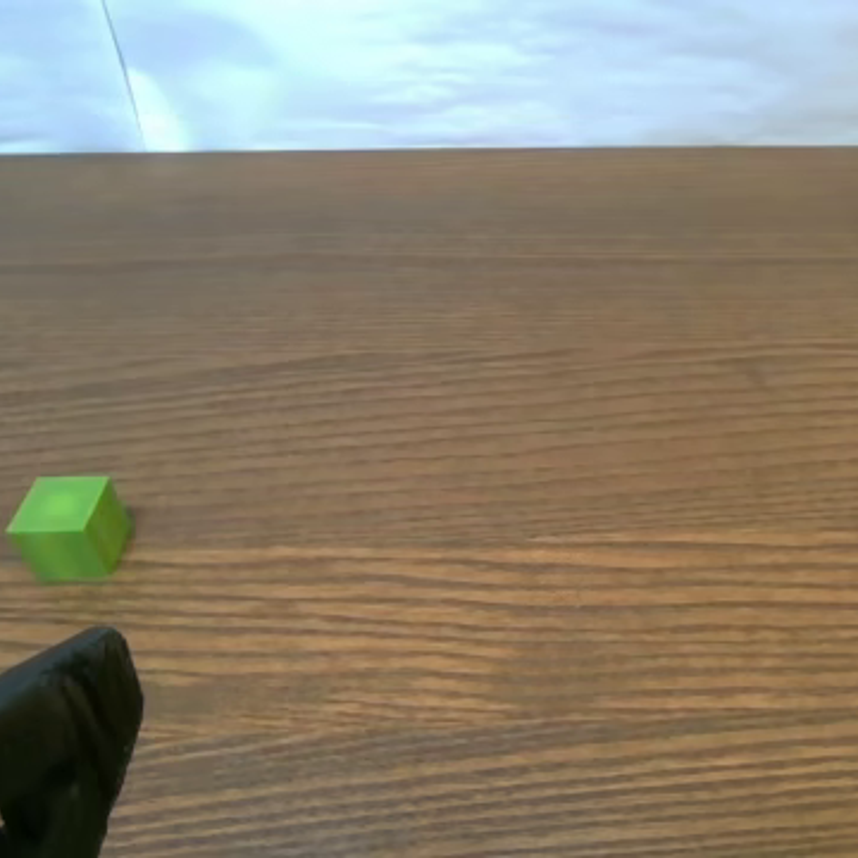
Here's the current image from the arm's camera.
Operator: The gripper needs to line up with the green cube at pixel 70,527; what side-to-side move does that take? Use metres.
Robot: left 0.155m
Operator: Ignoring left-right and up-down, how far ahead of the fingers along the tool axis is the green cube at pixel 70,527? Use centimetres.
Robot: 14.3cm
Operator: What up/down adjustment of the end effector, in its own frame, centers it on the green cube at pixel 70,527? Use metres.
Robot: down 0.080m
